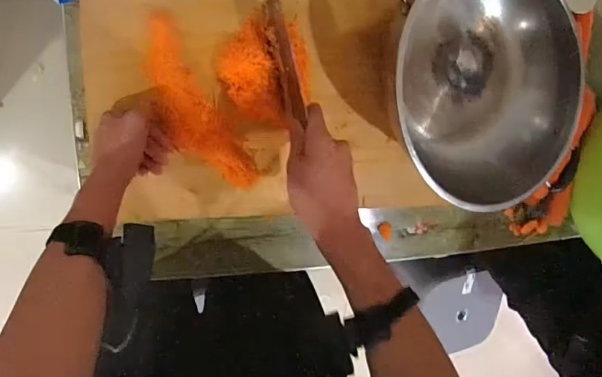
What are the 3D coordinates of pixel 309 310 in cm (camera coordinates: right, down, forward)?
(1.7, 19.6, 71.1)

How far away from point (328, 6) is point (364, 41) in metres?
0.068

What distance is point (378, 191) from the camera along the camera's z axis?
2.221 feet

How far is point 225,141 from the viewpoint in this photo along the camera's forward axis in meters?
0.559

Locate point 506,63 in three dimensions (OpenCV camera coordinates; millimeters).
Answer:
(324, -190, 621)

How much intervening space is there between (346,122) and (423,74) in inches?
5.43

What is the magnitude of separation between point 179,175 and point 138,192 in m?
0.061

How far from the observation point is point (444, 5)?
0.583 meters

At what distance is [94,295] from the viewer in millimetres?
326

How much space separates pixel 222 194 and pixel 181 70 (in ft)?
0.581

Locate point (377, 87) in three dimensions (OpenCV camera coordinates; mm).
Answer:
(111, -141, 615)

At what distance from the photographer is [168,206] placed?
0.581 metres

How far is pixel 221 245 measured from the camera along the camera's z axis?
649mm

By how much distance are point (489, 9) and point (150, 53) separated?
483 millimetres

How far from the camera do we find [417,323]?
43.6cm

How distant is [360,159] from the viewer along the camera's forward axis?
0.652 metres

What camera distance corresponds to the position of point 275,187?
0.634 metres
